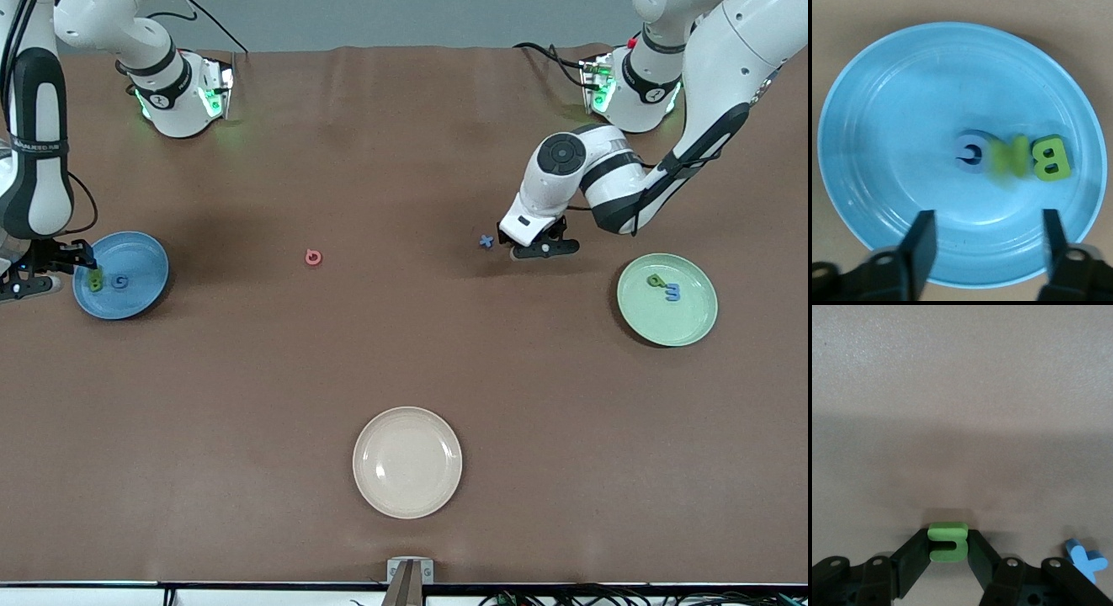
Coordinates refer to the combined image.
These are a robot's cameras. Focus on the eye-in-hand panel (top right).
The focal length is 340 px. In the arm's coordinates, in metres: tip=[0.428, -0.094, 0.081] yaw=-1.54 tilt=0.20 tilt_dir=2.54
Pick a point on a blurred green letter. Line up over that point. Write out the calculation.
Blurred green letter: at (1009, 159)
Going straight down, the gripper lands at: (1008, 157)
Gap right in the picture: about 0.000 m
Gap up in the picture: about -0.001 m
Picture right, in the arm's axes = (cos(yaw), sin(yaw)) = (cos(-1.54), sin(-1.54)) = (0.031, -1.000)
Picture up, in the arm's axes = (-sin(yaw), cos(yaw)) = (1.000, 0.031)
Move = gap right * picture right + gap up * picture up = 0.000 * (0.031, -1.000) + (-0.001) * (1.000, 0.031) = (-0.001, 0.000) m
New position = tip + move = (0.428, -0.094) + (-0.001, 0.000) = (0.427, -0.094) m
Length of the move = sqrt((-0.001)^2 + 0.000^2) = 0.001 m
Already lined up (within 0.02 m)? 0.001 < 0.02, so yes
